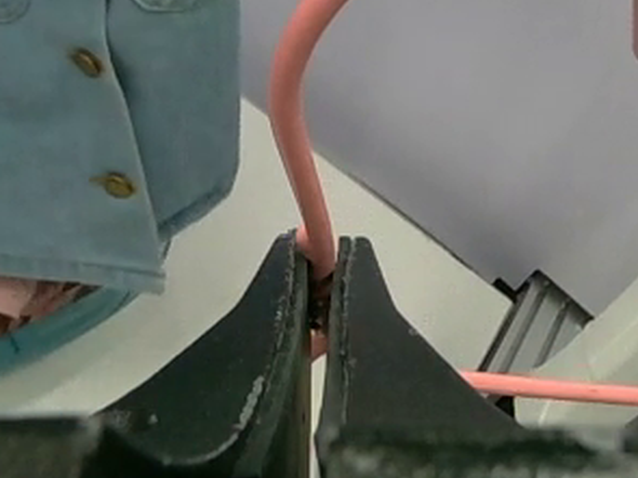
what depth is the point at column 401, row 284 at
Measure in m. Number only.

0.869

So how far away from us is the point at column 591, row 70 in this picture in m? Number only.

0.789

Give me the range from the camera to the point at column 293, row 290. Measure in m. Number only.

0.116

